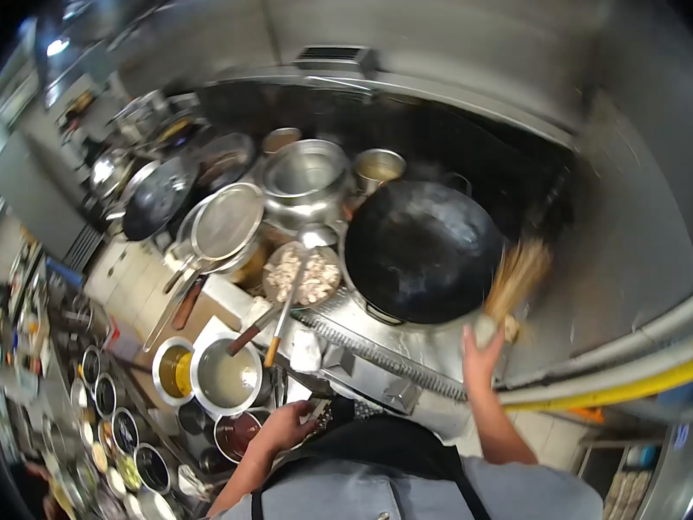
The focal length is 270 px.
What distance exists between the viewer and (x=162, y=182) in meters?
0.941

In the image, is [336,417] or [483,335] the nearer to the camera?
[483,335]

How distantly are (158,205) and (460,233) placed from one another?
1.177m

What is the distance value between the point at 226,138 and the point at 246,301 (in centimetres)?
86.6

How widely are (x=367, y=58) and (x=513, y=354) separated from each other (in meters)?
1.064

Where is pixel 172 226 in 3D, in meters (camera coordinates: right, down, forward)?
(-0.651, -0.131, 0.836)

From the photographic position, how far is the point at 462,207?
2.490ft

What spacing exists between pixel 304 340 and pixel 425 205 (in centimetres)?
53.8

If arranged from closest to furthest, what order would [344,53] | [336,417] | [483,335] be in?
1. [483,335]
2. [344,53]
3. [336,417]

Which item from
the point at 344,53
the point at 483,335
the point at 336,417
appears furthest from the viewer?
the point at 336,417

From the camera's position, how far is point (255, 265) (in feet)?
2.495

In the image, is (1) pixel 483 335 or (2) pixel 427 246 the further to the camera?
(2) pixel 427 246

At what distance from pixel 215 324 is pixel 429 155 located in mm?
1018

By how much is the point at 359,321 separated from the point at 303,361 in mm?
222

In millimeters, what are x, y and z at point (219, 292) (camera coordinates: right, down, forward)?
(-410, 101, 788)

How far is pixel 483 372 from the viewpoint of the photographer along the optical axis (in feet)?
1.298

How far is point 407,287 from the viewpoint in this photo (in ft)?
2.257

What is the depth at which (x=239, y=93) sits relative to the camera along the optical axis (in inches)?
42.48

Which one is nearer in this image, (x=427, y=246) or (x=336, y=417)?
(x=427, y=246)

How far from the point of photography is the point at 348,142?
0.949 metres

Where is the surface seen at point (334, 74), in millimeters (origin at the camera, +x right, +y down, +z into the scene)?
(-50, -632, 748)

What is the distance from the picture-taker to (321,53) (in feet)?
2.413

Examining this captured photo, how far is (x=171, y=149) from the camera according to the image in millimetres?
1203
